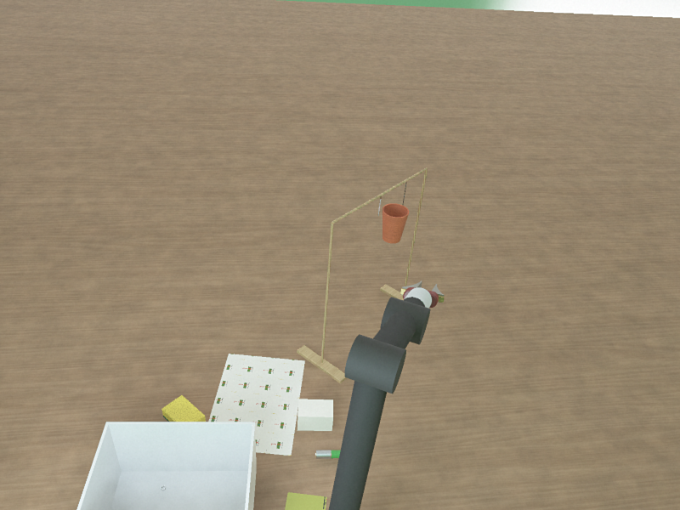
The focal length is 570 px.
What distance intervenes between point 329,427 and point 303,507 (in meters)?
0.206

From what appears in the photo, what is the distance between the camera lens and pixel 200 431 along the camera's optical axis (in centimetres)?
117.8

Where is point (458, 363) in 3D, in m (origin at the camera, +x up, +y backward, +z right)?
(-0.304, -1.586, 0.332)

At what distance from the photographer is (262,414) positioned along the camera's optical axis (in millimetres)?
1399

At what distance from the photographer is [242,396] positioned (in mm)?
1439

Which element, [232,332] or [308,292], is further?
[308,292]

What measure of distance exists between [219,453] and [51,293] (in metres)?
0.827

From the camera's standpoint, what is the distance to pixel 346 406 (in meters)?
1.437

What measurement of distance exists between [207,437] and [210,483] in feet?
0.415

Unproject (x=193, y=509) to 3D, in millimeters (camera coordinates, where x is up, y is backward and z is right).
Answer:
(-535, -1189, -308)

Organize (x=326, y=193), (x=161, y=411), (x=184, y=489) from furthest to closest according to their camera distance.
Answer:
(x=326, y=193) > (x=161, y=411) > (x=184, y=489)

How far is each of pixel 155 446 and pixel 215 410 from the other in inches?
8.55

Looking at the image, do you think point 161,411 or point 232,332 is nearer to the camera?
point 161,411

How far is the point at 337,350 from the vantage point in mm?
1592

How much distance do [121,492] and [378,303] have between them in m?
0.883

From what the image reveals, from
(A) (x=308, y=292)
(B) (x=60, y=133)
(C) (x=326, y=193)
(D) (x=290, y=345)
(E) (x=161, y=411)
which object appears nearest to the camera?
(E) (x=161, y=411)

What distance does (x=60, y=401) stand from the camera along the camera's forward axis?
54.61 inches

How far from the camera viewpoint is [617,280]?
1.955 m

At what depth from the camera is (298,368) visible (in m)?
1.528

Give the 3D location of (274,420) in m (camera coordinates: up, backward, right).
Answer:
(-0.405, -1.388, -0.162)

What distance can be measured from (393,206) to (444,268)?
0.514 m

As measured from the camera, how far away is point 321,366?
4.997 feet

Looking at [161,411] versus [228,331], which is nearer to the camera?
[161,411]
